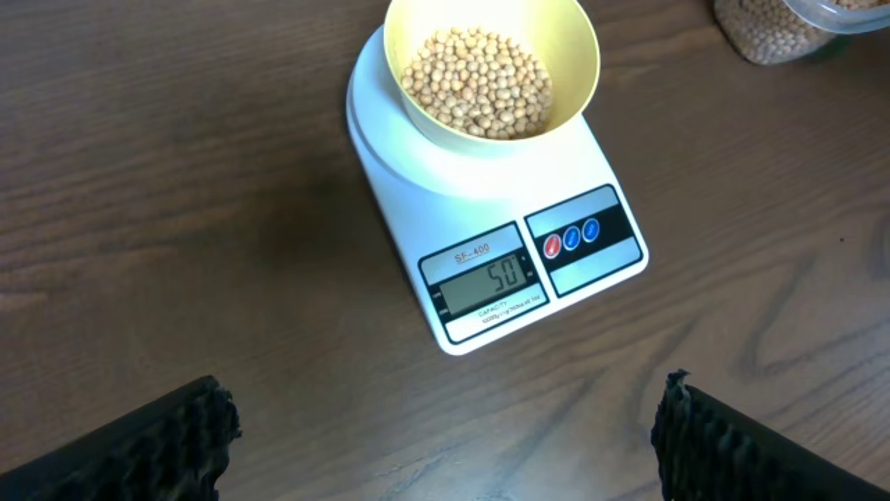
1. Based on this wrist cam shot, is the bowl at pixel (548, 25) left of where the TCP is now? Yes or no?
No.
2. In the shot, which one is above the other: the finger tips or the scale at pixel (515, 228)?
In the shot, the scale at pixel (515, 228) is above the finger tips.
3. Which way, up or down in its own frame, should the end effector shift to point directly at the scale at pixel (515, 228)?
It's down in the gripper's frame.
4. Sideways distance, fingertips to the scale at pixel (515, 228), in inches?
Best guess: 1.6 in right.
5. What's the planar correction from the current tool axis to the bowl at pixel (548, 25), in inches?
The gripper should go 2.4 in right and 2.9 in up.
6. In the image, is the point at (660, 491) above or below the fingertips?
In the image, the point at (660, 491) is below the fingertips.
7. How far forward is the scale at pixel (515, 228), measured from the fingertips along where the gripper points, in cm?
18.8 cm or so.
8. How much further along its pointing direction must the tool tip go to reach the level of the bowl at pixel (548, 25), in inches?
Approximately 9.3 in.
